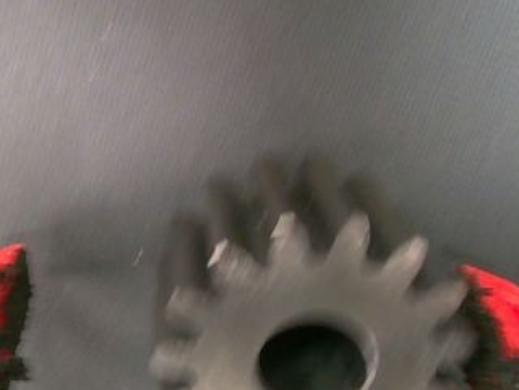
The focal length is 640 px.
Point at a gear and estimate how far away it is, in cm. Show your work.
Location: (227, 332)
Edges: (163, 333), (444, 372)
Span in the image = sqrt((444 - 163)^2 + (372 - 333)^2) = 284 px
Physical span: about 3.9 cm
Distance from the camera = focal length * physical span / span in the image = 640 * 3.9 / 284 = 8.8 cm
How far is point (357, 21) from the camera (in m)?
0.10
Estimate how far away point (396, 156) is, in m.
0.10
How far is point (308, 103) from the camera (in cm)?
10.0
